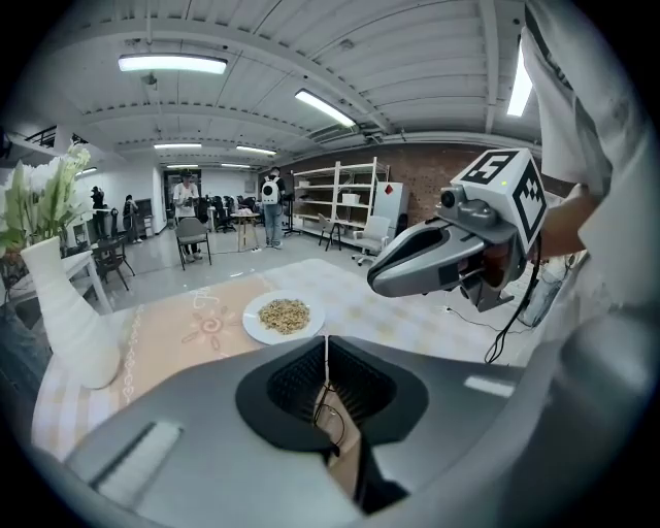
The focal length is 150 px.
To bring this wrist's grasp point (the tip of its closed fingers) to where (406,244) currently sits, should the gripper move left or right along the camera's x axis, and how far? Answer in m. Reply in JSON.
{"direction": "right", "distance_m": 0.082}

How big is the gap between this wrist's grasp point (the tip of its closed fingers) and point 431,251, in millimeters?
105

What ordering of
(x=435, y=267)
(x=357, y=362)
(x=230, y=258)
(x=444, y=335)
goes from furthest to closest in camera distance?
(x=230, y=258) > (x=444, y=335) > (x=435, y=267) > (x=357, y=362)

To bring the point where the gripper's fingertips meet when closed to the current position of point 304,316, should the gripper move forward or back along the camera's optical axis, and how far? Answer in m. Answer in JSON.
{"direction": "forward", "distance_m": 0.168}

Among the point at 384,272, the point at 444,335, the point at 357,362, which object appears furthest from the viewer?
the point at 444,335

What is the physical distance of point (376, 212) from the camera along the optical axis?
2.918 meters

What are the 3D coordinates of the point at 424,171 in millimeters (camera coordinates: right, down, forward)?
(2051, -1799, 2584)

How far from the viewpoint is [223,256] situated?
8.567 feet

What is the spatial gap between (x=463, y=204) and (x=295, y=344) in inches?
7.46

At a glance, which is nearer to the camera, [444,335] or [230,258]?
[444,335]

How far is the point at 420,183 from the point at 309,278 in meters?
3.453

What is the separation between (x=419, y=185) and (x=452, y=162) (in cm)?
80.7

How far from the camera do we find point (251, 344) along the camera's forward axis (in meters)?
0.214

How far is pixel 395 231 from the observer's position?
275.0cm

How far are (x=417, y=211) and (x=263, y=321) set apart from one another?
349.0 centimetres

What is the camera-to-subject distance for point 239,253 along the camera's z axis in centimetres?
282.4

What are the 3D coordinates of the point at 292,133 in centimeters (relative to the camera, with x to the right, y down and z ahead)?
(-77.8, -312.5, 316.6)

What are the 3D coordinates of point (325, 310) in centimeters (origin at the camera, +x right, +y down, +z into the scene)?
(0.3, 10.7, 31.3)

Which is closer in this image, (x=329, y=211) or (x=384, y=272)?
(x=384, y=272)

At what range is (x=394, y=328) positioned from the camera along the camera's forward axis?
269mm

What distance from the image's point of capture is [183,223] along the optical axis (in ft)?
5.732

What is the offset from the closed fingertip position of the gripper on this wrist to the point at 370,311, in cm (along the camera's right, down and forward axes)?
(9.2, 5.9, 20.5)

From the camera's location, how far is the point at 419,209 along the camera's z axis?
2.827 m

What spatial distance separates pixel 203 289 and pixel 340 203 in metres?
3.522

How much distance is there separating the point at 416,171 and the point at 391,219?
49.66 inches

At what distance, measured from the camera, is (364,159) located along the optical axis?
3.405 metres

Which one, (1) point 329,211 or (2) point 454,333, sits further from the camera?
(1) point 329,211
